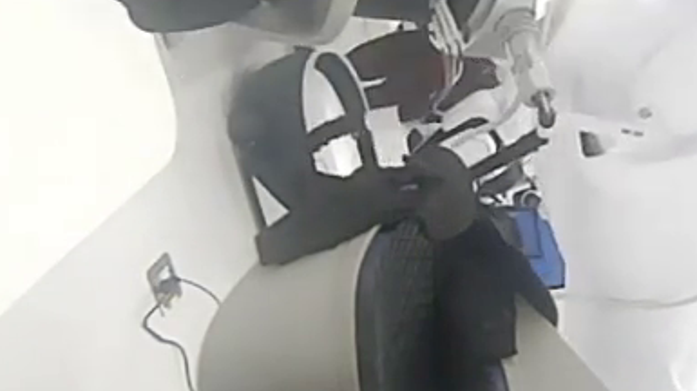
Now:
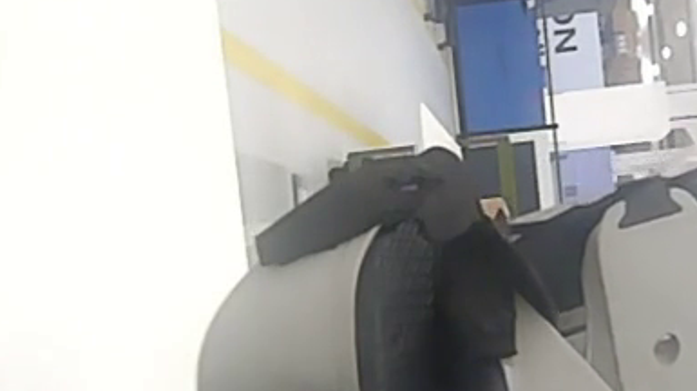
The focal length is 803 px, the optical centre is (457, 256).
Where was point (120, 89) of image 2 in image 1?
out of view
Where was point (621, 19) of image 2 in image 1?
out of view
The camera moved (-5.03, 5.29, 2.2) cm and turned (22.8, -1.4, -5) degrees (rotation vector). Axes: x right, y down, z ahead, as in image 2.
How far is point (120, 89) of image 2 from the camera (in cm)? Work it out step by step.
Match in image 1: out of view, so can't triangulate
Depth by eye ≈ 46.0 cm
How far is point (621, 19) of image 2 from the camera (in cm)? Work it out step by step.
Match in image 1: out of view, so can't triangulate
Depth by eye ≈ 647.1 cm
